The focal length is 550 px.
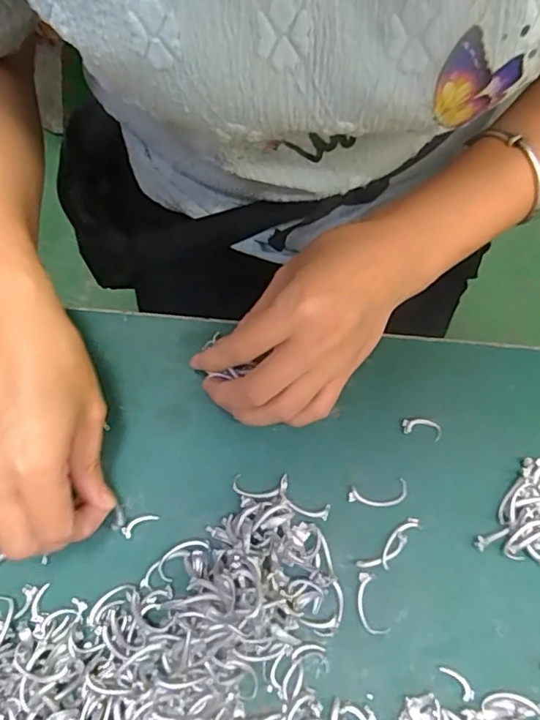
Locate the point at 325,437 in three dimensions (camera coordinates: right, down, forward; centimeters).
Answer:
(3.2, 4.3, 30.9)

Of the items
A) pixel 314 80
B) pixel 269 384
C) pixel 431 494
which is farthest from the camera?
pixel 431 494

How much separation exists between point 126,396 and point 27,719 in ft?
0.539

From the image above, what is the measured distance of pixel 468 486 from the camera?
0.306 meters

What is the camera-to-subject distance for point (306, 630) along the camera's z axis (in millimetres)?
289

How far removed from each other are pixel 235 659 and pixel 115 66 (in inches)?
10.97

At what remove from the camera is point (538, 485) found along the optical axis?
301 millimetres

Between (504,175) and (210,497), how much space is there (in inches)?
9.58

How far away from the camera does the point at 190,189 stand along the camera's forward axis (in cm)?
39.7

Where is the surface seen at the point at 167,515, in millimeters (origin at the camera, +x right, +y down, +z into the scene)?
(-56, 85, 301)

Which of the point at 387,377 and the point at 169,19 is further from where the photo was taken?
the point at 387,377

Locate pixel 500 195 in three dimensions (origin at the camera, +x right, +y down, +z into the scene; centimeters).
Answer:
(13.0, -9.2, 30.8)

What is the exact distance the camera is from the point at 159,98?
233 mm

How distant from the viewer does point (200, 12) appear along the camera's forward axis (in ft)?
0.652

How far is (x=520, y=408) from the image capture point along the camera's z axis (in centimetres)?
31.3

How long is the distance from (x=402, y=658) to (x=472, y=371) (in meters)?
0.160

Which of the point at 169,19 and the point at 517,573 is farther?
the point at 517,573

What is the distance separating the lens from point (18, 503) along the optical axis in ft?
0.795

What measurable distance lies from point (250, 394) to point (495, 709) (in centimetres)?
20.4

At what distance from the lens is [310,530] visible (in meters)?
0.298

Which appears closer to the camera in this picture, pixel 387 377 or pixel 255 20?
pixel 255 20

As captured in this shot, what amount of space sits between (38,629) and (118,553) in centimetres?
5.4

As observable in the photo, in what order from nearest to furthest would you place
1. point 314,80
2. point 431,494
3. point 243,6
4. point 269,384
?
point 243,6 → point 314,80 → point 269,384 → point 431,494
